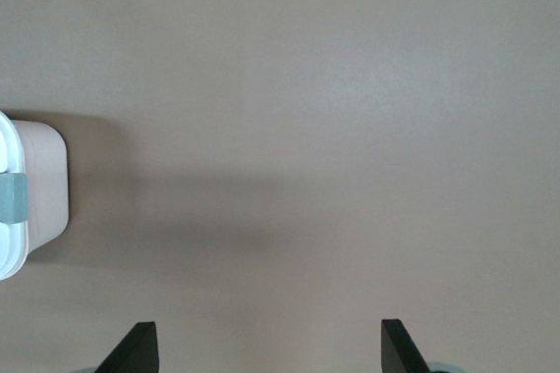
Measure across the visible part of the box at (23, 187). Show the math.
Physical size ~ 19.9 cm
Endpoints: (23, 122), (23, 264)
Size in pixels = 264 - 122 = 142 px
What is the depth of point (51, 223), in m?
0.581
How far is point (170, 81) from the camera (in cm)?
59.7
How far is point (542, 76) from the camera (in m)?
0.563
